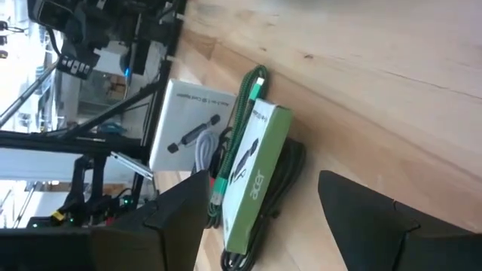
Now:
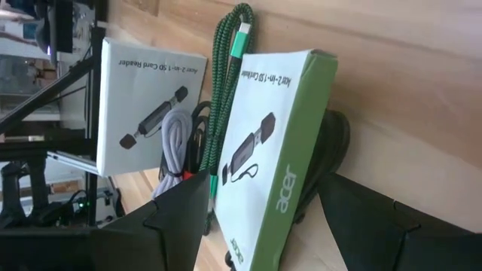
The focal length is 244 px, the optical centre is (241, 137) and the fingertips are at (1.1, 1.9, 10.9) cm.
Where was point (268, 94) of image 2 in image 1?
[259, 127]
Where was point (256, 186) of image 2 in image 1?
[242, 183]
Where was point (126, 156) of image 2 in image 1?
[170, 158]
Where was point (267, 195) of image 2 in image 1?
[245, 186]
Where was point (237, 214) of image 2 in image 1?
[231, 202]
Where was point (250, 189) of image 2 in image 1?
[239, 185]
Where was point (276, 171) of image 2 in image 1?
[251, 172]
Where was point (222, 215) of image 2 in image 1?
[225, 205]
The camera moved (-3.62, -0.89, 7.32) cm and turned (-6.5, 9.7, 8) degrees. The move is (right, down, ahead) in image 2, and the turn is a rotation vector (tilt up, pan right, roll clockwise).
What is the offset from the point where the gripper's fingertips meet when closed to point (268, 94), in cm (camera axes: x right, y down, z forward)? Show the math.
In image 1: (259, 127)
Lens distortion: small
With the camera's turn undone = (259, 127) rotated by (6.5, -9.7, -8) degrees = (214, 99)
Parallax in x = 214 - 268 = -54 px
Pixels from centre = 214 - 241 = -27 px
Depth = (focal length × move right - pixels from centre × move ahead) / parallax = (244 × (-3.62) - (-27) × 7.32) / (-54) = (-883.28 - (-197.64)) / (-54) = -685.64 / (-54) = 12.7 cm
Right of the camera = (x - centre x) × depth / focal length = (268 - 241) × 12.7 / 244 = 1.4 cm
Down from the camera = (y - centre y) × depth / focal length = (94 - 137) × 12.7 / 244 = -2.2 cm
Offset = (right, down, depth) - fingertips = (1.4, -2.2, 12.7) - (1.1, 1.9, 10.9) = (0.3, -4.1, 1.8) cm
Between the fingers? no
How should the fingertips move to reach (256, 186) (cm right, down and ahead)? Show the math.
In image 1: (242, 183)
Lens distortion: small
With the camera's turn undone = (242, 183) rotated by (6.5, -9.7, -8) degrees = (205, 158)
Parallax in x = 205 - 256 = -51 px
Pixels from centre = 205 - 241 = -36 px
Depth = (focal length × move right - pixels from centre × move ahead) / parallax = (244 × (-3.62) - (-36) × 7.32) / (-51) = (-883.28 - (-263.52)) / (-51) = -619.76 / (-51) = 12.2 cm
Right of the camera = (x - centre x) × depth / focal length = (256 - 241) × 12.2 / 244 = 0.8 cm
Down from the camera = (y - centre y) × depth / focal length = (186 - 137) × 12.2 / 244 = 2.4 cm
Offset = (right, down, depth) - fingertips = (0.8, 2.4, 12.2) - (1.1, 1.9, 10.9) = (-0.3, 0.5, 1.3) cm
Between the fingers? maybe
